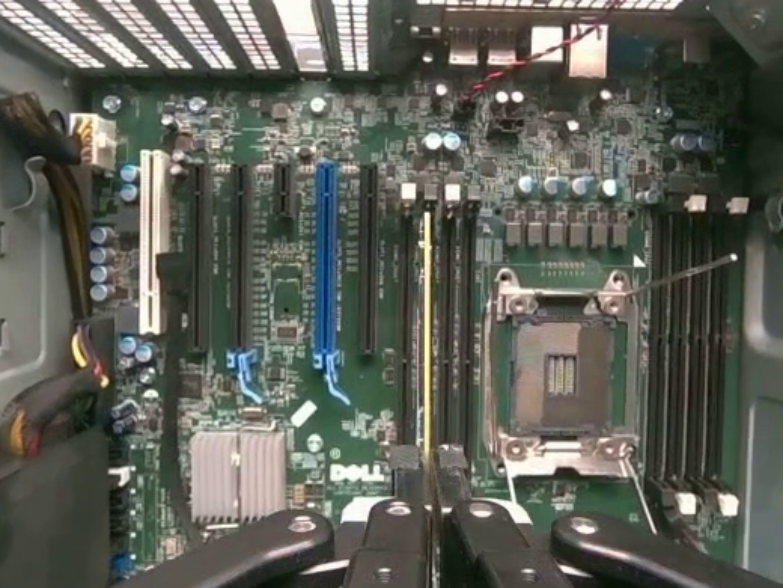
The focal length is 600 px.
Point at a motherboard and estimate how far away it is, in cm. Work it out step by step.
Pixel: (292, 193)
Edges: (117, 321), (740, 304)
Span in pixels = sqrt((740 - 117)**2 + (321 - 304)**2) = 623 px
True span ~ 30.9 cm
Depth = focal length * true span / span in pixels = 600 * 30.9 / 623 = 29.8 cm
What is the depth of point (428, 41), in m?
0.28
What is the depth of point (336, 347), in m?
0.29
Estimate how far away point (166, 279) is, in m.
0.27
